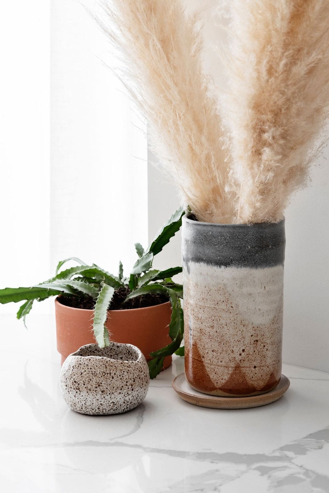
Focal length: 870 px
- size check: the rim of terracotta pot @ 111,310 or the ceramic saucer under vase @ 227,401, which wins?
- The rim of terracotta pot
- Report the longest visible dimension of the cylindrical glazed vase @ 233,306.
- ~8.4 in
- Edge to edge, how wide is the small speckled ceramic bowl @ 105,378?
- ~4.3 in
